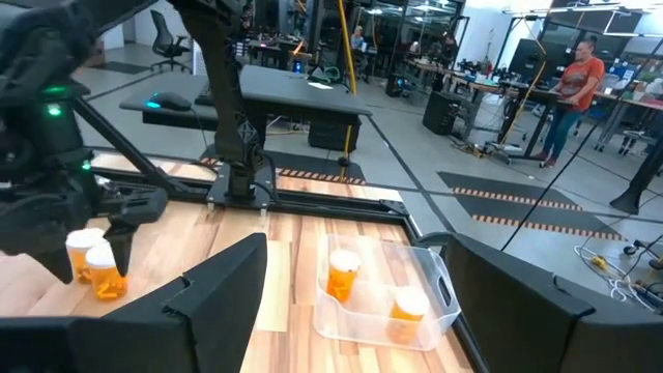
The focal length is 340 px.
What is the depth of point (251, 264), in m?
0.088
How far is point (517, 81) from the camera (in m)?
3.736
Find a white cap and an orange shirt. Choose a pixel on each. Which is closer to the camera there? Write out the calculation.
White cap: at (344, 259), depth ≈ 50.3 cm
Orange shirt: at (576, 78), depth ≈ 358.0 cm
Compare the depths: 50.3 < 358.0
Closer: white cap
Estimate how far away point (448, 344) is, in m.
0.482
